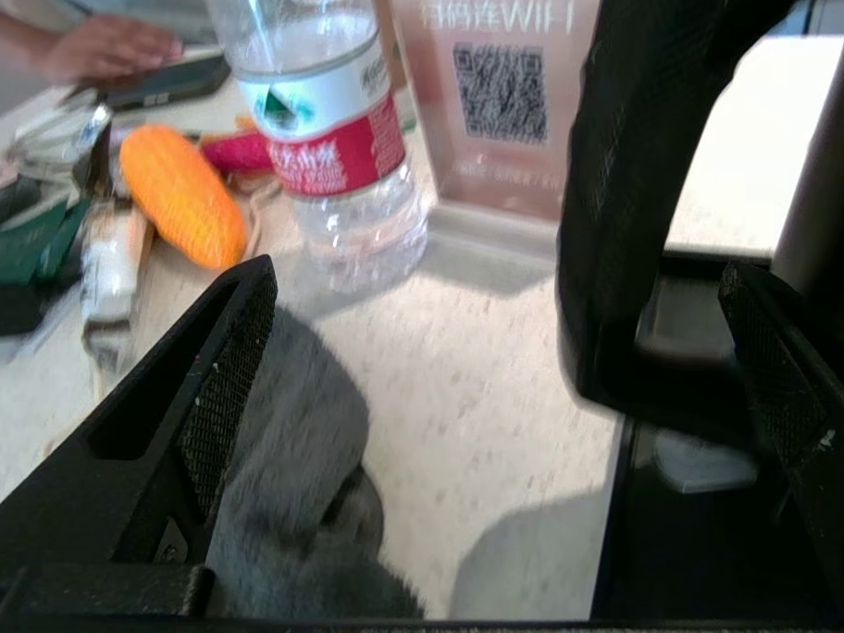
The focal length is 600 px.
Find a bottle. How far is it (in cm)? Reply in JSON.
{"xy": [290, 11], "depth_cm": 21.9}
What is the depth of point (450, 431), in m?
0.243
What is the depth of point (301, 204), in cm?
27.5
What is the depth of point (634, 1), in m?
0.090
